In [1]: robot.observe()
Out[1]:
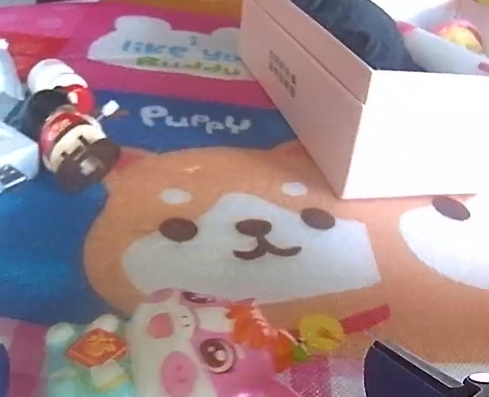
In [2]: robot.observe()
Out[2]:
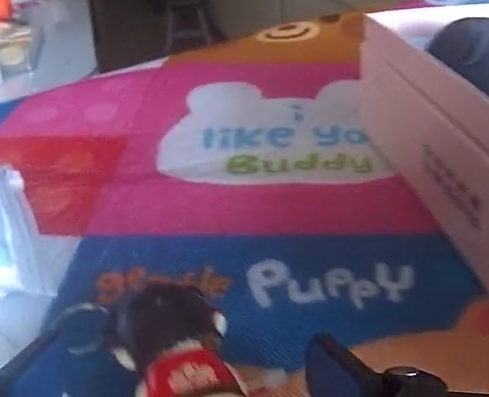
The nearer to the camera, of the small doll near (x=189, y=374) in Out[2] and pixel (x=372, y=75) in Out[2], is the small doll near (x=189, y=374) in Out[2].
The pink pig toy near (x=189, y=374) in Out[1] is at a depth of 134 mm.
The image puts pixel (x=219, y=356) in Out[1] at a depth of 139 mm.
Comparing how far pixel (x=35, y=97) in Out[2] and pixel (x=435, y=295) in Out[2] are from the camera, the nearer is pixel (x=435, y=295) in Out[2].
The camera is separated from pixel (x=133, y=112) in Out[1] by 326 mm.
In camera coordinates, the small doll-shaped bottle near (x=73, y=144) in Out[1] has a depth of 244 mm.
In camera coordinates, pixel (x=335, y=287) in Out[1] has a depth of 222 mm.
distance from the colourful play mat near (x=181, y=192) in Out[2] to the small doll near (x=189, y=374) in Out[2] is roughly 136 mm
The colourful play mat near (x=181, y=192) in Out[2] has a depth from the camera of 271 mm.
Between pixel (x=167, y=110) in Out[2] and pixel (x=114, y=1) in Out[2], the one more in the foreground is pixel (x=167, y=110) in Out[2].
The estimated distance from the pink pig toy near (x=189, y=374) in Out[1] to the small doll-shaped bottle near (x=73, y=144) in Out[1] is 144 mm.
